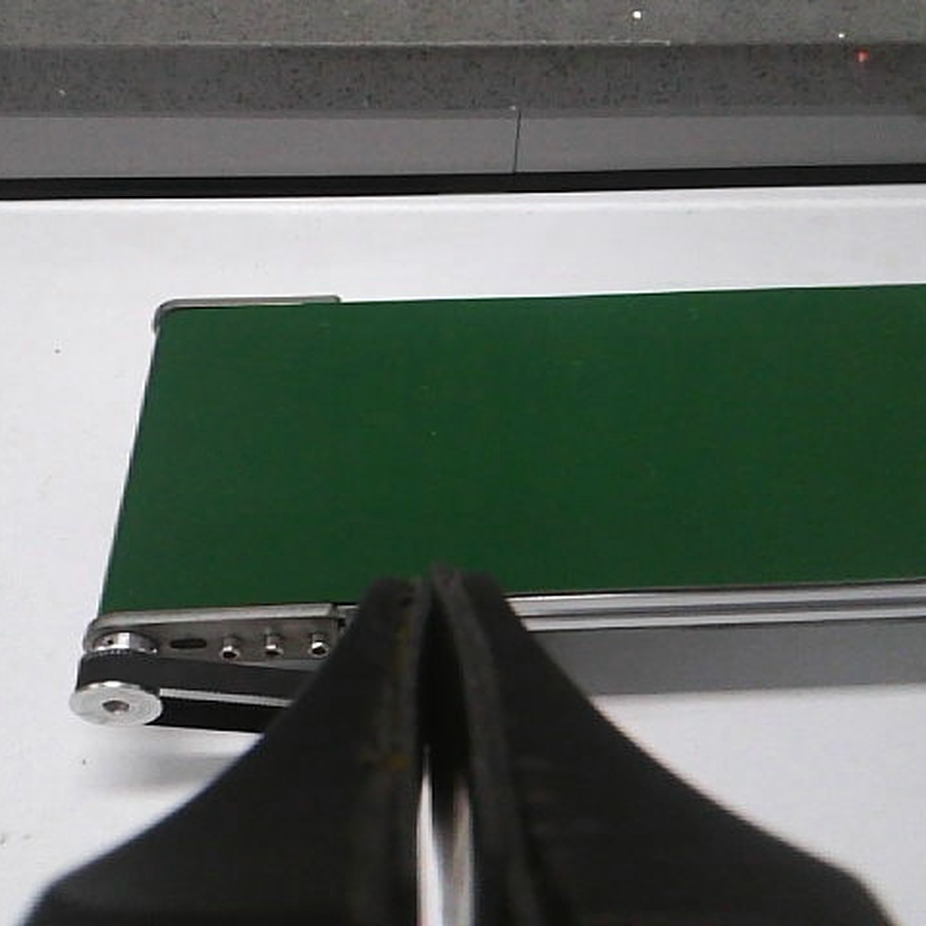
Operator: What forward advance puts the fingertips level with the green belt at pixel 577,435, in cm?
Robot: 24.0 cm
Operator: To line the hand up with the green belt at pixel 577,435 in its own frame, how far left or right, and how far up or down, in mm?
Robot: 62 mm to the right, 59 mm down
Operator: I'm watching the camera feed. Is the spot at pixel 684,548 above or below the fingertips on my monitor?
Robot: above
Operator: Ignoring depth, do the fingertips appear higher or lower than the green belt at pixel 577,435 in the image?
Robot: lower
